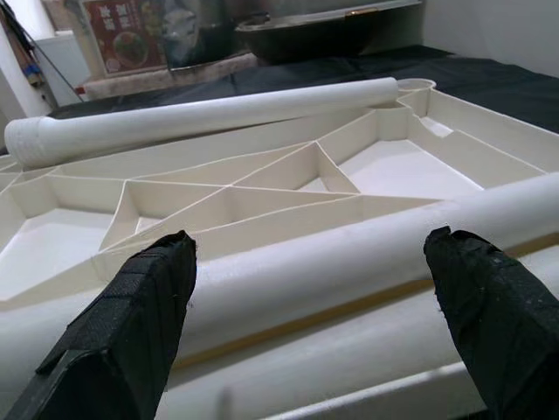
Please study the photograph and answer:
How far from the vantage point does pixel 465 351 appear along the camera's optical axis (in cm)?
8.3

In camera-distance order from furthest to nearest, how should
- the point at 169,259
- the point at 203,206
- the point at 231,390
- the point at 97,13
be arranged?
the point at 97,13, the point at 203,206, the point at 231,390, the point at 169,259

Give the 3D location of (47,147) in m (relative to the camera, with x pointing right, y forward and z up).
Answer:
(-0.234, 0.353, 0.059)

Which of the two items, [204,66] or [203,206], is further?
[204,66]

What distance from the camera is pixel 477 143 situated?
0.29 m

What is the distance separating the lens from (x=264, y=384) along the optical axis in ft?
0.39

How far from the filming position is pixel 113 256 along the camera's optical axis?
0.20 m

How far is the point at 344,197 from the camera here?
208 millimetres

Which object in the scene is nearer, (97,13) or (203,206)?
(203,206)

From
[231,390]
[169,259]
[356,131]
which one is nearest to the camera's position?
[169,259]

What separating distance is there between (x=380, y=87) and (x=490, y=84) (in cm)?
23.7

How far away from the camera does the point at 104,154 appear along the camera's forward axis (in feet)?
1.21

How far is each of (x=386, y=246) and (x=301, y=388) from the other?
6.1cm

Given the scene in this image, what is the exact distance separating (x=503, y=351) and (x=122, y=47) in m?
1.17

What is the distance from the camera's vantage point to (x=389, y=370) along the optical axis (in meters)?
0.12

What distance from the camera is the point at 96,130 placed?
358 millimetres

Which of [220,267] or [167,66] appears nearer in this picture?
[220,267]

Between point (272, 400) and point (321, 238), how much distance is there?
61 mm

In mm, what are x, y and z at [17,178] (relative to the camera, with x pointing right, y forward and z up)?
(-263, 350, 27)

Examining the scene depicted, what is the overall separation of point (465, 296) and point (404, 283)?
5.9cm

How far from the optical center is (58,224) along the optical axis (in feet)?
1.03

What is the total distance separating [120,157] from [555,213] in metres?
0.36

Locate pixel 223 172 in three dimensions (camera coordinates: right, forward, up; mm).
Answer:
(-50, 311, 29)
